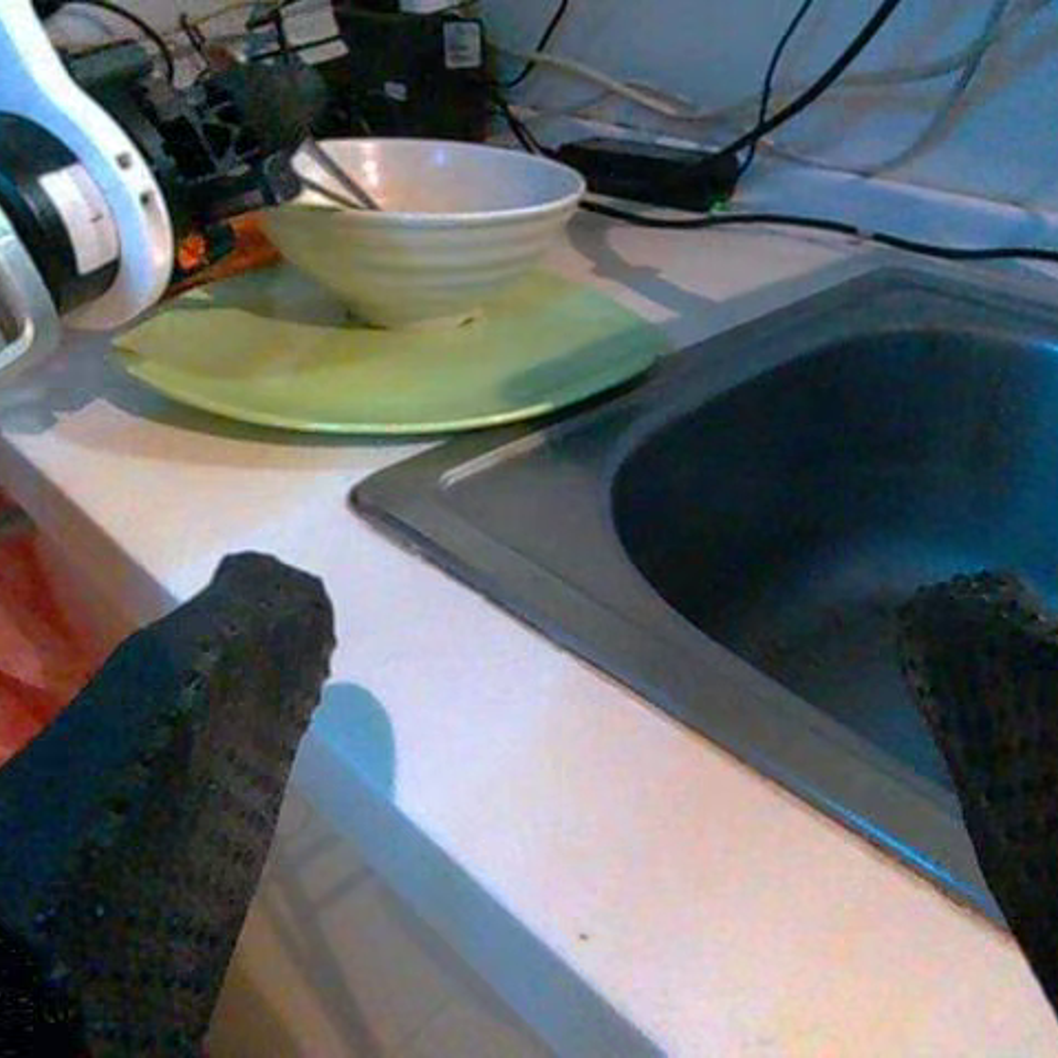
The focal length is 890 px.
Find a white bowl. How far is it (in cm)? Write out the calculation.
Location: (402, 274)
Edge pixels: (270, 233), (558, 233)
Span in pixels = 558 - 270 = 288 px
Actual span: about 12.3 cm
Depth = focal length * actual span / span in pixels = 890 * 12.3 / 288 = 38.0 cm
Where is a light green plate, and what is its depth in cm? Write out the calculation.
Location: (256, 347)
Edge pixels: (117, 342), (653, 360)
Span in pixels = sqrt((653 - 117)^2 + (360 - 342)^2) = 536 px
Actual span: about 22.4 cm
Depth = focal length * actual span / span in pixels = 890 * 22.4 / 536 = 37.2 cm
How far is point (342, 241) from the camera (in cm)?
36.1
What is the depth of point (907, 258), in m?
0.568
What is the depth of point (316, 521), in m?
0.287
